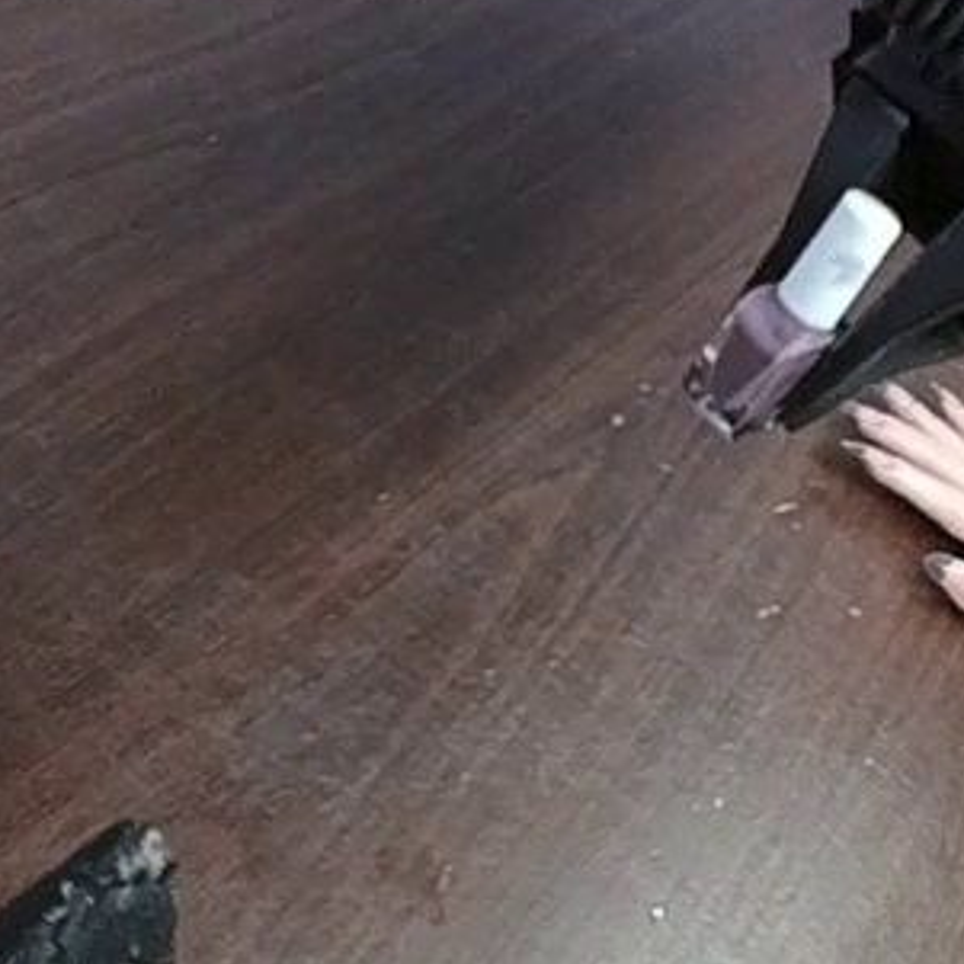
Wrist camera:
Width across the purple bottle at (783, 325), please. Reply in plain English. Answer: Somewhere near 2.2 centimeters.
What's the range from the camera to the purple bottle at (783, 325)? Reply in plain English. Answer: 25.6 centimeters, roughly.
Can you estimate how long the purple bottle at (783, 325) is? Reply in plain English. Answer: I make the purple bottle at (783, 325) about 6.8 centimeters.
